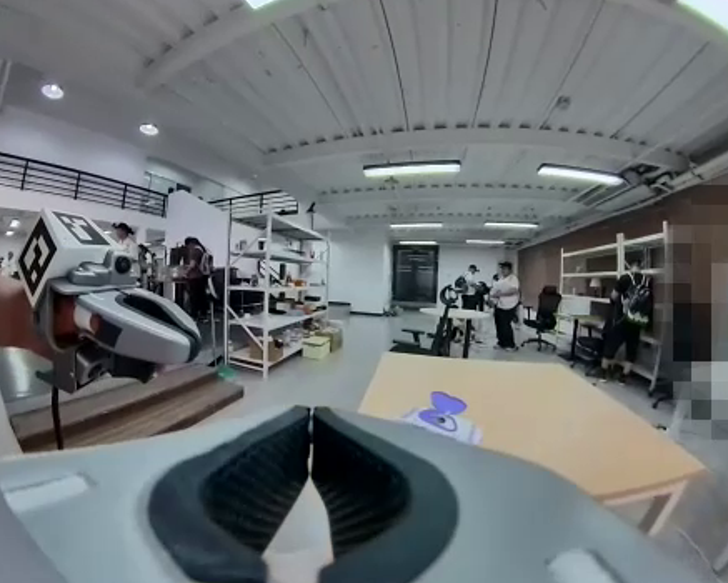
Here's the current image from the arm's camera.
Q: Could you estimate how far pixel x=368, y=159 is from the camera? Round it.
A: Approximately 140in.
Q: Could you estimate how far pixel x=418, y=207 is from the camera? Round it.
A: Approximately 222in.
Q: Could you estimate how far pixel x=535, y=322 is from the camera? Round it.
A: Approximately 188in.
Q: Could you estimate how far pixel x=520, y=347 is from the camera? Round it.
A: Approximately 188in.
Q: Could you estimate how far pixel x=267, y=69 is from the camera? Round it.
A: Approximately 63in.
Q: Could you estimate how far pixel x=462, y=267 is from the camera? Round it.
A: Approximately 256in.
